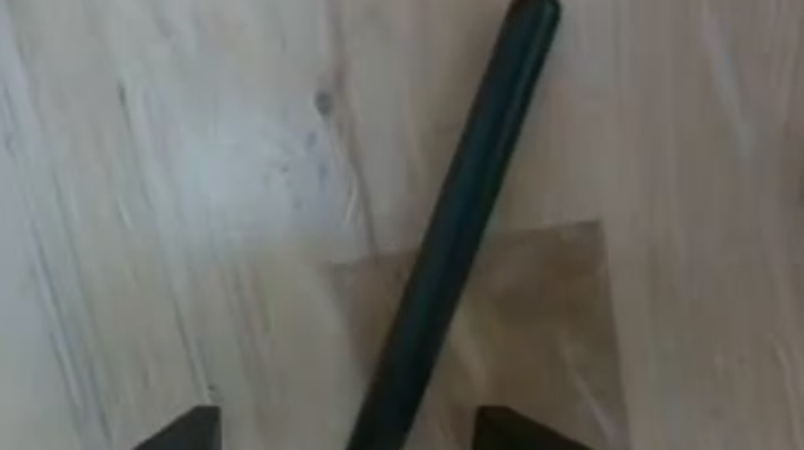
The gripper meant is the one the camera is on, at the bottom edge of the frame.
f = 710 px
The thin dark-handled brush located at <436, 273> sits 2.9 centimeters from the gripper's fingertips.
